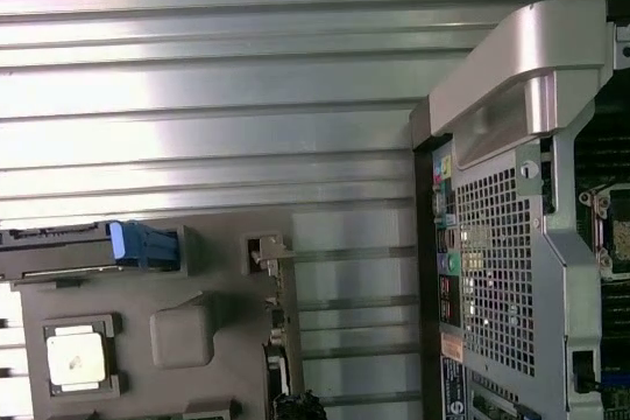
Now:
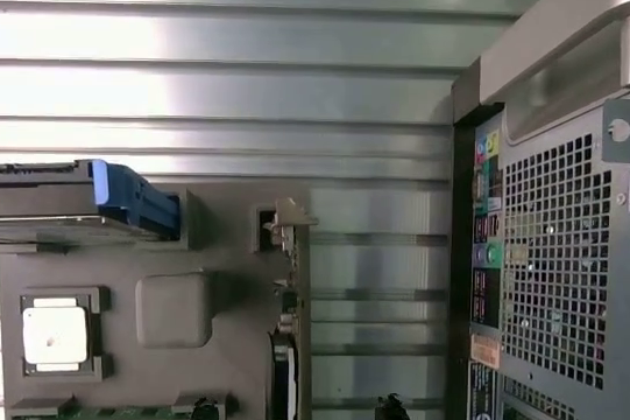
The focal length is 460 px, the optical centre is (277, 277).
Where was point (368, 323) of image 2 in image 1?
[351, 329]
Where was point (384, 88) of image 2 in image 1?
[351, 120]
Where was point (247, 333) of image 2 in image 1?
[244, 344]
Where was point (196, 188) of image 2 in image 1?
[191, 221]
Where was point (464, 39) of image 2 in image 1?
[418, 72]
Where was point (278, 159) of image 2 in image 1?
[262, 189]
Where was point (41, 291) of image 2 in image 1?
[61, 320]
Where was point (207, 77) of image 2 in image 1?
[194, 121]
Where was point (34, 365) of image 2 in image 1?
[59, 386]
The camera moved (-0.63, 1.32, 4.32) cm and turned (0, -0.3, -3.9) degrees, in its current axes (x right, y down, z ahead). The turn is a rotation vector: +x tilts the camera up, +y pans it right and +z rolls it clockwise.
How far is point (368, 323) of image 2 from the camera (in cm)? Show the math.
In image 1: (351, 329)
Lens distortion: small
Without the rotation = (351, 329) rotated by (0, 0.3, 3.9) degrees = (350, 334)
Disparity in x = 350 - 368 = -18 px
Pixels from centre = 350 - 277 = 73 px
Depth = (focal length × move right - pixels from centre × move ahead) / disparity = (460 × (-0.63) - 73 × 4.32) / (-18) = (-289.8 - 315.36) / (-18) = -605.16 / (-18) = 33.6 cm
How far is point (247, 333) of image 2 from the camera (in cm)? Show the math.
In image 1: (244, 344)
Lens distortion: small
Without the rotation = (244, 344) rotated by (0, 0.3, 3.9) degrees = (242, 342)
Disparity in y = 342 - 333 = 9 px, too small to triangulate
Estimated depth ≈ 32.5 cm
